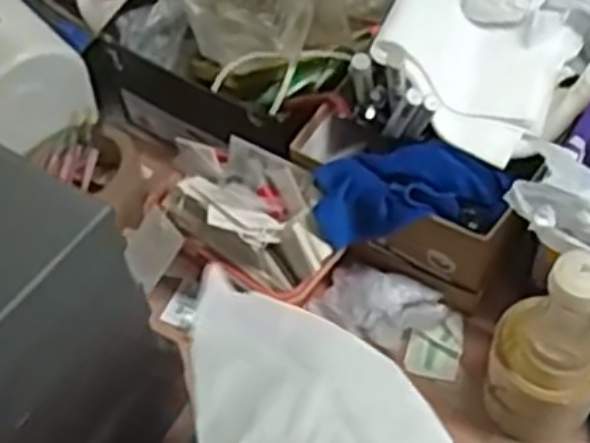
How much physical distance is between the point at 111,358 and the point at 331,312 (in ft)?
0.697

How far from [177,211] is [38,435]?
257 millimetres

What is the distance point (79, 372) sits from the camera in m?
0.579

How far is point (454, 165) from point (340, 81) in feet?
0.424

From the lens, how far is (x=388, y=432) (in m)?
0.472

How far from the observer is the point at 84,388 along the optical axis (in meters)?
0.594

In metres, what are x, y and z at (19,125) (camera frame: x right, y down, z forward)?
(-0.239, -0.084, 0.842)

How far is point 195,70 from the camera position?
886 millimetres

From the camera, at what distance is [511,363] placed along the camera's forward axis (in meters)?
0.670

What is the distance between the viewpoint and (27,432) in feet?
1.820

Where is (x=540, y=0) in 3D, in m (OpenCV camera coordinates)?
(0.218, -0.194, 0.791)

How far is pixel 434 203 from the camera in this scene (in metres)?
0.712

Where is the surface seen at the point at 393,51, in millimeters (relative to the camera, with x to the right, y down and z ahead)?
(79, -132, 711)

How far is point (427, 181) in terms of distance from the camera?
0.713 metres

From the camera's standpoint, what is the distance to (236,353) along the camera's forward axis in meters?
0.525
